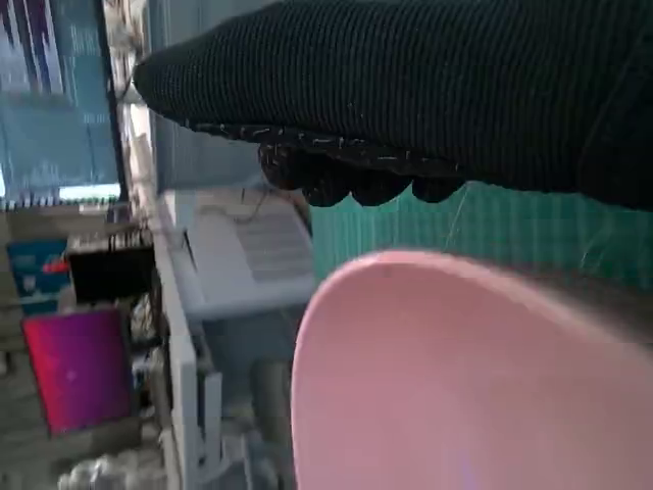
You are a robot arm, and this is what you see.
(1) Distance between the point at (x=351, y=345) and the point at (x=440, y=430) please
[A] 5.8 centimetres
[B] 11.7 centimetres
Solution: [A]
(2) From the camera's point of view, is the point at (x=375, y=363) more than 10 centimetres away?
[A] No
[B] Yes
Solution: [B]
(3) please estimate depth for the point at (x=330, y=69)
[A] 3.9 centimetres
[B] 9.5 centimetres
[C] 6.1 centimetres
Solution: [C]
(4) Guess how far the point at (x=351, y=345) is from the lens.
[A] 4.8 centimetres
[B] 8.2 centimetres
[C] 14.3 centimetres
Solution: [C]
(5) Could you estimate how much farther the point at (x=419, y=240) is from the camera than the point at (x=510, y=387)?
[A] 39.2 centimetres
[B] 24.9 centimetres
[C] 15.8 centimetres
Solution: [C]
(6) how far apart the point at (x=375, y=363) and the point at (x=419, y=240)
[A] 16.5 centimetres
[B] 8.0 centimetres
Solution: [A]
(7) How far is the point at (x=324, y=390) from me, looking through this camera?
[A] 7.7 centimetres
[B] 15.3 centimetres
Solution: [B]
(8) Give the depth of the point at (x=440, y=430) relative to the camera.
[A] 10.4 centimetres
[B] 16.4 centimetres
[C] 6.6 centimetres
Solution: [B]
